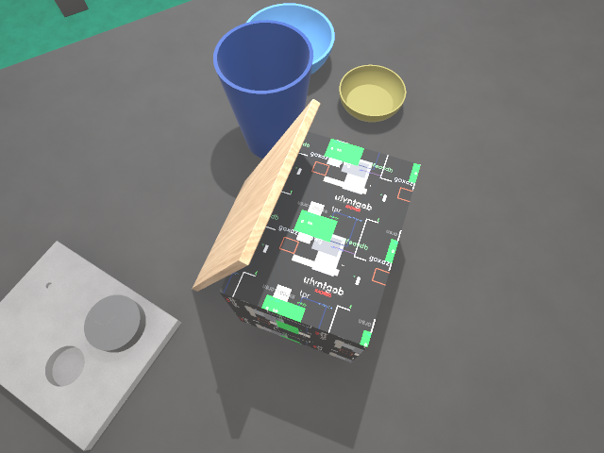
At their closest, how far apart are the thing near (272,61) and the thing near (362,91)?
4.5cm.
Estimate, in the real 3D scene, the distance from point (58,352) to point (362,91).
37.2cm.
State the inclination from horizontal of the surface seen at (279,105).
84°.
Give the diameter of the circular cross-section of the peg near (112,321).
4.3cm.
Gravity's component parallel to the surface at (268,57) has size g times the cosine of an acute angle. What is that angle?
7°.
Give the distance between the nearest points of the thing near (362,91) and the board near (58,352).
25.2cm.
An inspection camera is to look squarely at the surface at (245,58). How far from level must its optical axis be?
7°.
